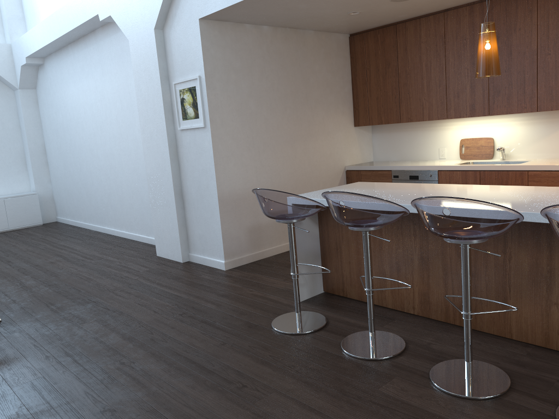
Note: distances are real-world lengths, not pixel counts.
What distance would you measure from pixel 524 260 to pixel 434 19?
3388mm

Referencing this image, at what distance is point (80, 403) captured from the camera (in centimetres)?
265

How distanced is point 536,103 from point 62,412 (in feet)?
15.3

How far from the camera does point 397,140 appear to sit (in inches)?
247

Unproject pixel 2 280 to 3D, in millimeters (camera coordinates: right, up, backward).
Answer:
(-3085, -793, -5391)

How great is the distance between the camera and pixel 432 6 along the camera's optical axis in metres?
4.96

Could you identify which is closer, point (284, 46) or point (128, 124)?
point (284, 46)

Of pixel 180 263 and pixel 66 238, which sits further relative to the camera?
pixel 66 238

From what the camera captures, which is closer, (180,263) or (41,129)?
(180,263)

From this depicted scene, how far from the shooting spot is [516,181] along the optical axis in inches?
184

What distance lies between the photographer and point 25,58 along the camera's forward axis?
8323mm

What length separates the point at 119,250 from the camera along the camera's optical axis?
6397 mm

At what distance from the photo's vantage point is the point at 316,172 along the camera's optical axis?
5868mm

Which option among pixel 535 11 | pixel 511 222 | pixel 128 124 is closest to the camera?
pixel 511 222

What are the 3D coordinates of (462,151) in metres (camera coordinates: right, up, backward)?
(2.14, 0.68, -5.65)

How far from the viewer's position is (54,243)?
7274 millimetres

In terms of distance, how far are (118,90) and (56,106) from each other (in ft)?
8.29

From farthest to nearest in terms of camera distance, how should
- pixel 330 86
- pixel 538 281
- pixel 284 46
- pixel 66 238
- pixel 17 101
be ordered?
pixel 17 101, pixel 66 238, pixel 330 86, pixel 284 46, pixel 538 281

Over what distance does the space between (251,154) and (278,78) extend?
92 centimetres

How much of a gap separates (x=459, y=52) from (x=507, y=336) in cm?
327

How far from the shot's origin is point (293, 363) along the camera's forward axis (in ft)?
9.53

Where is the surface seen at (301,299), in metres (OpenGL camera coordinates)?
(0.18, -0.73, -3.93)

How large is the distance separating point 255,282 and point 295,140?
1.88m
